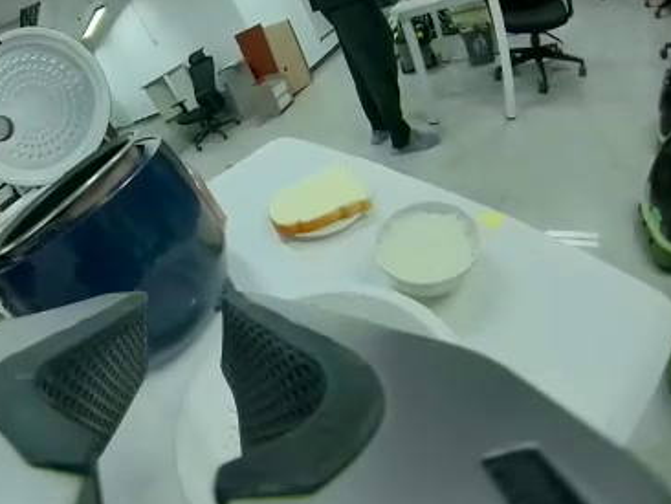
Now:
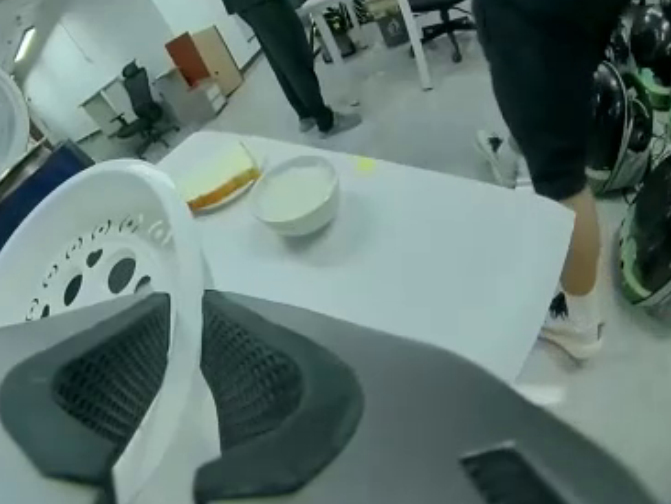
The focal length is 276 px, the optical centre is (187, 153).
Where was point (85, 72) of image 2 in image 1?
[150, 55]
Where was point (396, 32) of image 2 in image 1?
[482, 50]
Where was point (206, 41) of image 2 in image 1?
[278, 35]
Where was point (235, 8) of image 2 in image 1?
[320, 5]
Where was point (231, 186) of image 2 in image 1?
[336, 216]
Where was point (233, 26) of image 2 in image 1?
[307, 22]
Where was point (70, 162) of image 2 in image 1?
[166, 171]
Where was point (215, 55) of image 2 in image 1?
[286, 51]
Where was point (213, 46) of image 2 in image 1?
[285, 41]
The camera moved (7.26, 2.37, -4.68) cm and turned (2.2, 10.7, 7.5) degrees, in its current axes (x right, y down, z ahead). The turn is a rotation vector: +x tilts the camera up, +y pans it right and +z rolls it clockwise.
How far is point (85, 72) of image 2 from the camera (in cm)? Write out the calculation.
Match in image 1: (150, 55)
Lens distortion: small
Corrected for the turn = (150, 55) rotated by (-2.2, -10.7, -7.5) degrees = (84, 72)
Disparity in x = 84 - 85 = -1 px, too small to triangulate
Depth ≈ 447.1 cm
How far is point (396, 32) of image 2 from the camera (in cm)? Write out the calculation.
Match in image 1: (482, 50)
Lens distortion: too large to triangulate
Depth ≈ 187.9 cm
